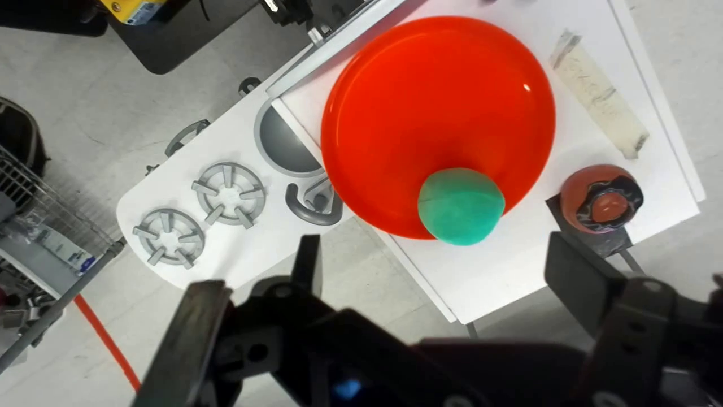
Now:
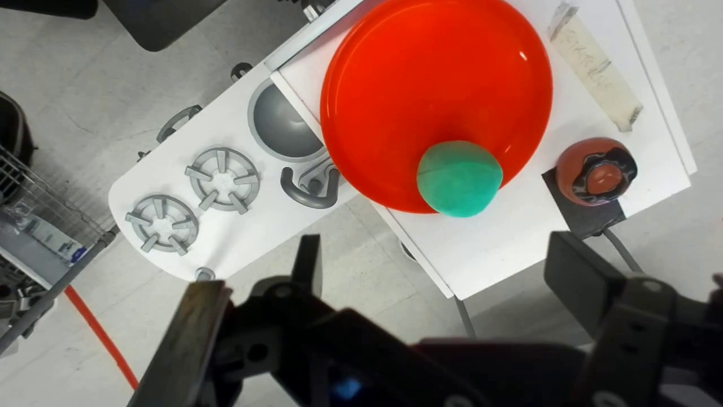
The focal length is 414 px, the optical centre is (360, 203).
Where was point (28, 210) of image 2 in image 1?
[39, 220]
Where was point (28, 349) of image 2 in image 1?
[37, 357]
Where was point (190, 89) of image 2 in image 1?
[199, 102]
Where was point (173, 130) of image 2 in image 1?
[181, 144]
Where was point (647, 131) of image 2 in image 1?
[653, 159]
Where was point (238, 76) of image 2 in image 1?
[246, 91]
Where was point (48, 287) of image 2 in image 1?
[58, 297]
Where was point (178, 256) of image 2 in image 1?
[184, 270]
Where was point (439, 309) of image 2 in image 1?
[446, 322]
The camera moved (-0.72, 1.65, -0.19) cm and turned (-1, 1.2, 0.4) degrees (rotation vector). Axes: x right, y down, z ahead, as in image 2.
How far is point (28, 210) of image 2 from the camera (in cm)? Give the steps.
In image 1: (39, 220)
Lens distortion: small
Corrected for the turn = (39, 220) rotated by (1, -1.2, -0.4) degrees = (25, 215)
Disparity in y = 215 - 210 = 5 px, too small to triangulate
Depth by eye ≈ 122.9 cm
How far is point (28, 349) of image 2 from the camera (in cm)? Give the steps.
In image 1: (37, 357)
Lens distortion: small
Corrected for the turn = (37, 357) rotated by (1, -1.2, -0.4) degrees = (26, 354)
Disparity in y = 354 - 349 = 5 px, too small to triangulate
Depth by eye ≈ 165.3 cm
